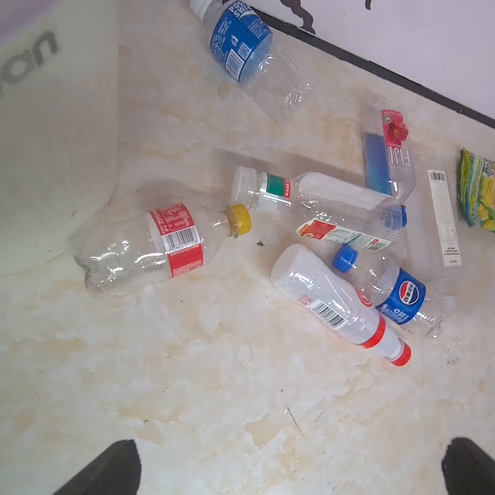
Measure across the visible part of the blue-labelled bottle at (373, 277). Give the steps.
True span ≈ 15.5 cm
Edge pixels: (336, 254), (441, 321)
Span in pixels = sqrt((441 - 336)^2 + (321 - 254)^2) = 125 px
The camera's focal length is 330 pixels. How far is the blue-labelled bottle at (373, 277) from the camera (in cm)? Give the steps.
Depth = focal length * true span / span in pixels = 330 * 15.5 / 125 = 40.9 cm
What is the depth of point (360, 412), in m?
0.404
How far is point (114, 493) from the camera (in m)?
0.084
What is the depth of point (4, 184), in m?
0.154
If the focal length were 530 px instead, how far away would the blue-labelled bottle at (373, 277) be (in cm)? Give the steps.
Depth = focal length * true span / span in pixels = 530 * 15.5 / 125 = 65.7 cm
